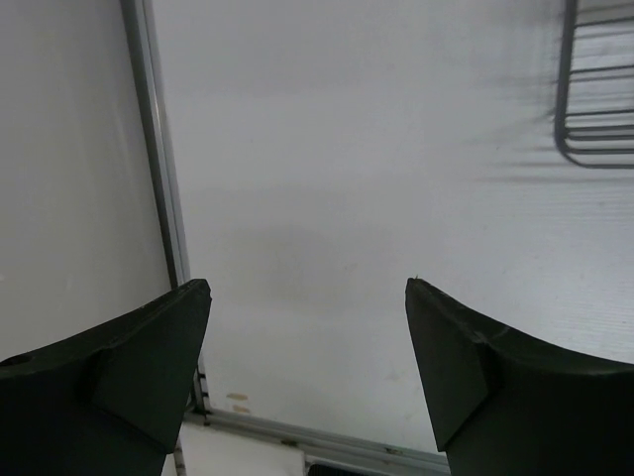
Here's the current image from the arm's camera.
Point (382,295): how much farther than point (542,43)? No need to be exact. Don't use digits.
ninety-nine millimetres
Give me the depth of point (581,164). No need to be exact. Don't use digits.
three hundred nine millimetres
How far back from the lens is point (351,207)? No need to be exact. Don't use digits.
three hundred eighty-five millimetres
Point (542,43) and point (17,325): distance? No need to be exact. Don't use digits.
five hundred seventeen millimetres
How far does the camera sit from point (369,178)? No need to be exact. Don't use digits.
three hundred seventy-one millimetres
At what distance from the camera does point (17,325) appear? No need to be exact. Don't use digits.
three hundred sixty millimetres
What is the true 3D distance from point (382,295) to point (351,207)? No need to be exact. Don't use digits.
ninety-five millimetres
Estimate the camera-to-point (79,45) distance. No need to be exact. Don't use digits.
four hundred twenty-three millimetres
